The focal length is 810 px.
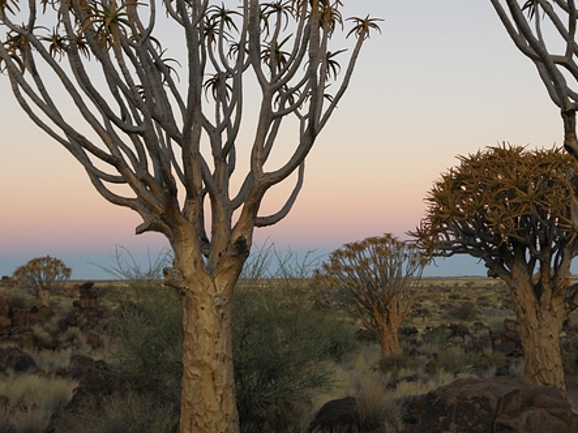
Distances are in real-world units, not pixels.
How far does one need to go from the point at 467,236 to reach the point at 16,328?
16.7m

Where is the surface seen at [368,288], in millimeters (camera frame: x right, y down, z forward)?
(2179, 1923, 21980)

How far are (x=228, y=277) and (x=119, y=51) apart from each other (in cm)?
215

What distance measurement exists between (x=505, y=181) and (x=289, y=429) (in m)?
5.38

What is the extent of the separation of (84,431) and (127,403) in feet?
2.09

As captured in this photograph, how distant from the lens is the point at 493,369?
770 inches

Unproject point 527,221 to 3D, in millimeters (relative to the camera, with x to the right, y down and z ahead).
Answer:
(4033, 71, 13420)

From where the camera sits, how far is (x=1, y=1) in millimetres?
7347

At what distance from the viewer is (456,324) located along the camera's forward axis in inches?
1279

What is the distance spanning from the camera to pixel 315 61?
7597 millimetres

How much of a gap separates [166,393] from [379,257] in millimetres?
10265

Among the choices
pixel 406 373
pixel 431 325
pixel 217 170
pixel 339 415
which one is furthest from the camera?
pixel 431 325

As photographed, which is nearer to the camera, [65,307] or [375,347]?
[375,347]

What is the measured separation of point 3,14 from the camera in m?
7.38

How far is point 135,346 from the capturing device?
12.5 m

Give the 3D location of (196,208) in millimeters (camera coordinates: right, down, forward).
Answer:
(-798, -87, 7227)

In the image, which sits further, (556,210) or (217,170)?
(556,210)

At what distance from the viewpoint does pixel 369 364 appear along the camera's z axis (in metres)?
19.5

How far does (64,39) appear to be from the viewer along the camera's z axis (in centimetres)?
764

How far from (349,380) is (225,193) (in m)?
10.4

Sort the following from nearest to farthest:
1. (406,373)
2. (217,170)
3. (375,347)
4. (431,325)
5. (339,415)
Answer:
(217,170), (339,415), (406,373), (375,347), (431,325)

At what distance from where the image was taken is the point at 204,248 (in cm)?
729

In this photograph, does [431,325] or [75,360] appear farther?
[431,325]
